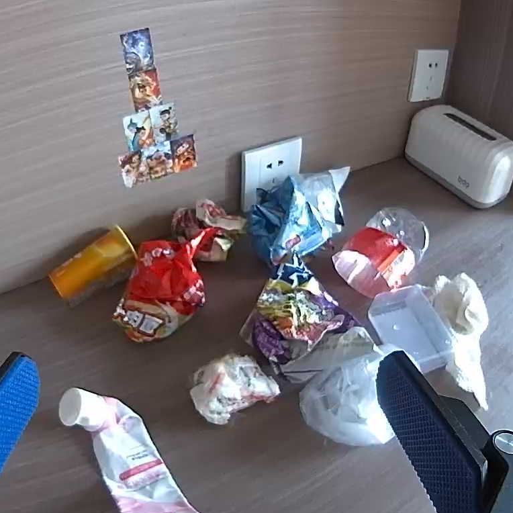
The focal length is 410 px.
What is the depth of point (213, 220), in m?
0.423
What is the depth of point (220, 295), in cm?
41.2
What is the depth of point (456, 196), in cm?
52.2
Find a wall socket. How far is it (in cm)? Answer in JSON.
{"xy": [429, 70], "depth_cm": 51.2}
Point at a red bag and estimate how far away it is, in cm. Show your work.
Location: (164, 291)
Endpoints: (134, 268), (204, 296)
Size in pixels = sqrt((204 - 134)**2 + (296 - 268)**2) = 75 px
Actual size ~ 7.1 cm
Depth = focal length * actual size / size in pixels = 410 * 7.1 / 75 = 38.8 cm
